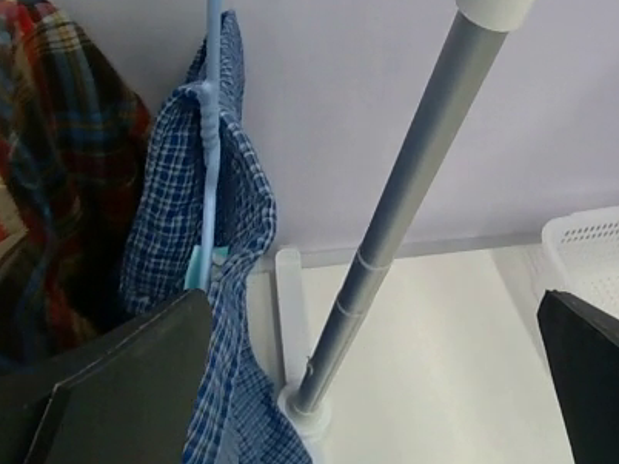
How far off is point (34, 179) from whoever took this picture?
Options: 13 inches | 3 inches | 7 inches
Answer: 13 inches
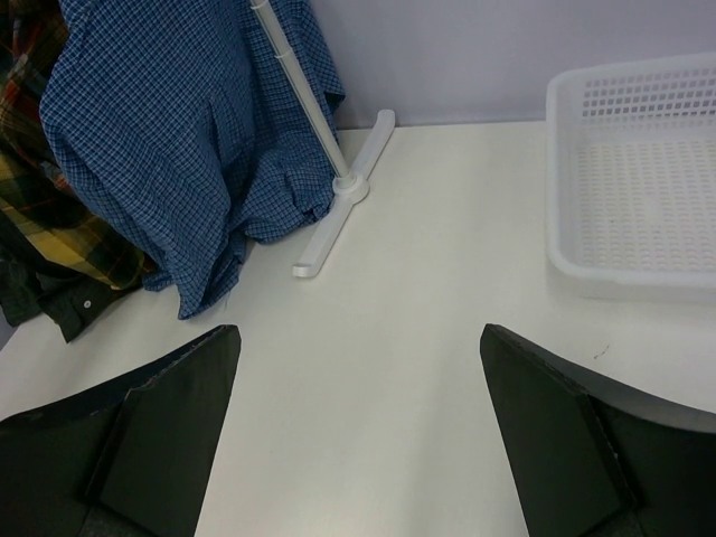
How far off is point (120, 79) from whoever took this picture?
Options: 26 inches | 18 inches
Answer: 18 inches
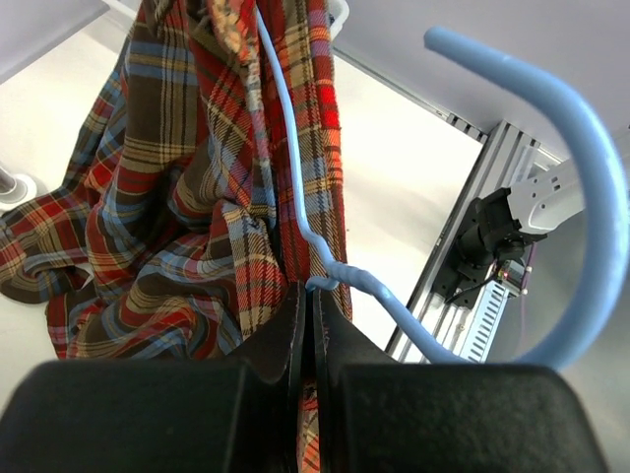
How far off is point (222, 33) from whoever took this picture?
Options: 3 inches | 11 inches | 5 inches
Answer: 5 inches
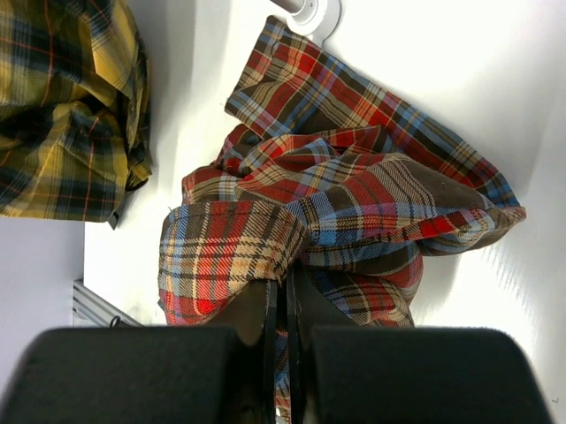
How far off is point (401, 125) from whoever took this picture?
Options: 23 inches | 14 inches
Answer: 14 inches
